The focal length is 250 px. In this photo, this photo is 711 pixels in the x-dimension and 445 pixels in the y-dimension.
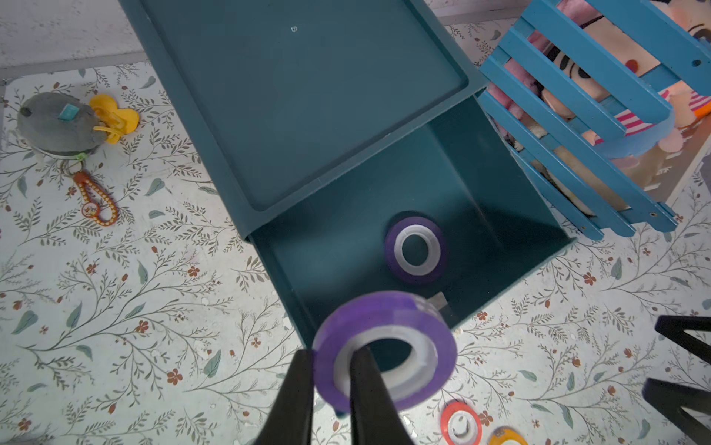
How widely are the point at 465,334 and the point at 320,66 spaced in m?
0.359

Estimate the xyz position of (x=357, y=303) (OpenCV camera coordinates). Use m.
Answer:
(0.007, 0.028, 0.089)

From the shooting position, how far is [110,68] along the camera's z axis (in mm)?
405

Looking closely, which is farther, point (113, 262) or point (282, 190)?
point (113, 262)

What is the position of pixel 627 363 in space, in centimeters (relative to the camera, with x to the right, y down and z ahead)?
(40.8, 18.8, 34.9)

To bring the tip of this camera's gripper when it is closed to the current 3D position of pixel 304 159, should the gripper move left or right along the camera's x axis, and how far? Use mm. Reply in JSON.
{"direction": "left", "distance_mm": 21}

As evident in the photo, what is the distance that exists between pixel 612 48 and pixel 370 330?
0.396 meters

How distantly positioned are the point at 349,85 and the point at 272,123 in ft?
0.188

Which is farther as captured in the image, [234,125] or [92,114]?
[92,114]

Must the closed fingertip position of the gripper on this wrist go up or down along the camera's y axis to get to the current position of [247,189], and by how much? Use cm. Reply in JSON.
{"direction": "up", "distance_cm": 6.8}

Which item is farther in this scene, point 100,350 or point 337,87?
point 100,350

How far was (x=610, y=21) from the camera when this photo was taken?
265 millimetres

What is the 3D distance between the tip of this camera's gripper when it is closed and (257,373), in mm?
291

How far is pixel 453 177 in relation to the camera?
257 mm

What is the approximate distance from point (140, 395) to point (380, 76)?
1.437ft

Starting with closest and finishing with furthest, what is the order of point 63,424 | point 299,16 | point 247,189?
point 247,189, point 299,16, point 63,424

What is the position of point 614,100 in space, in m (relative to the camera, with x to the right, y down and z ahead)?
(0.306, -0.124, 0.275)

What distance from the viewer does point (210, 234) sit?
14.18 inches

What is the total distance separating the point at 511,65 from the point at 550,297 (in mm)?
313

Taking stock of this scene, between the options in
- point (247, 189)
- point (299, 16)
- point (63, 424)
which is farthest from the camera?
point (63, 424)

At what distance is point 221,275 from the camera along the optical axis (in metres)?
0.350

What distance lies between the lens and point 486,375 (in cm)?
33.8

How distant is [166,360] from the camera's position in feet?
1.072

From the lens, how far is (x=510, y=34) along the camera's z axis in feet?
0.972

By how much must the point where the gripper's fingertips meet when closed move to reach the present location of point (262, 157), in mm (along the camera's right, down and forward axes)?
(-47, -87, 58)

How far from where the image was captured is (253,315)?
0.341 metres

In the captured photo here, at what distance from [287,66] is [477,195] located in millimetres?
202
